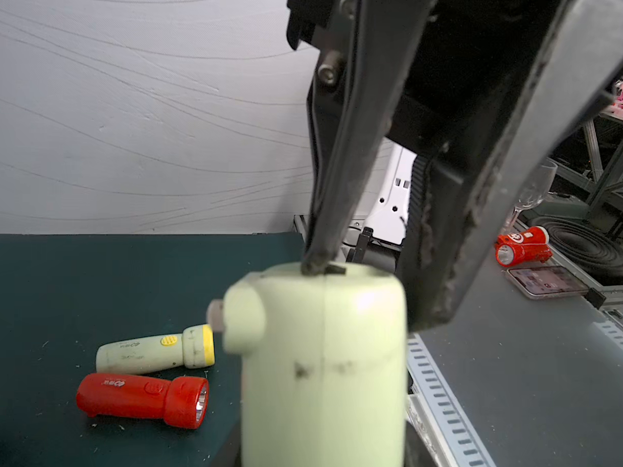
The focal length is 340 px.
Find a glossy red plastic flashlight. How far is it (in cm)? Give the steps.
Location: (173, 401)
Edge pixels: (78, 390), (207, 404)
Apparent span = √((207 - 78)² + (404 - 390)²) = 130 px
True span ≈ 12.5 cm
Distance from the camera = focal length · true span / apparent span = 340 · 12.5 / 130 = 32.7 cm
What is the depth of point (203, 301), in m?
0.501
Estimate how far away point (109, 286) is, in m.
0.497
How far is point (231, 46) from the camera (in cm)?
53.7
